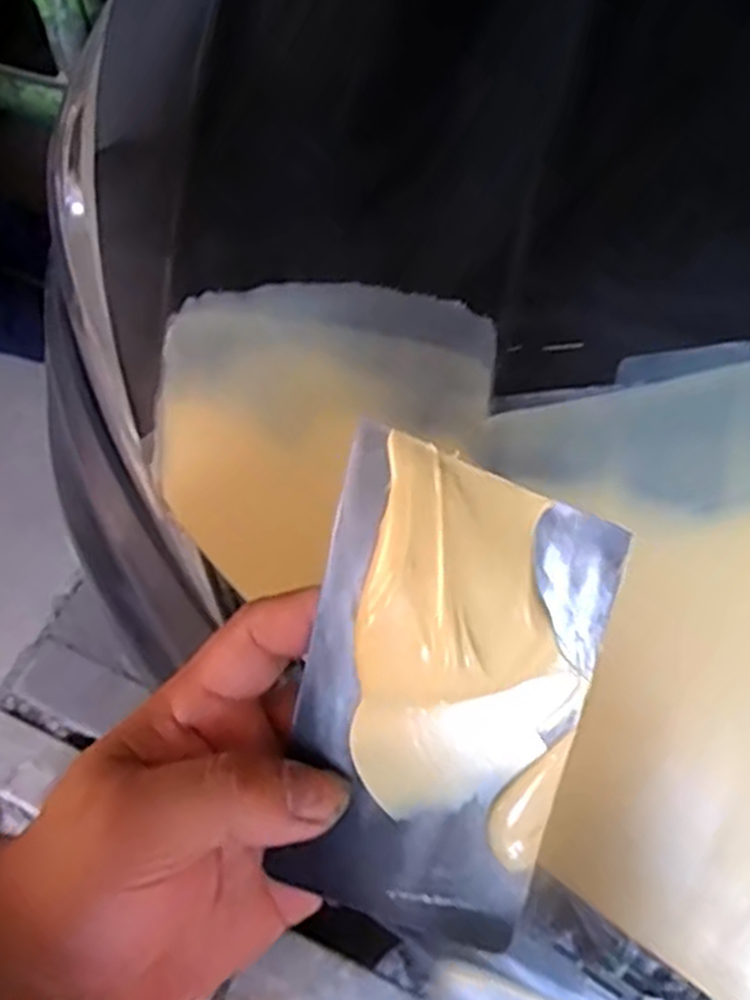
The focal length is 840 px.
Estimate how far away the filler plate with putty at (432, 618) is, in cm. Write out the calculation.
Opposite edges: (501, 479), (369, 918)
Physical size ≈ 12.1 cm
Apparent size = √((501 - 369)² + (918 - 479)²) = 458 px
Distance from the camera = focal length × physical size / apparent size = 840 × 12.1 / 458 = 22.2 cm
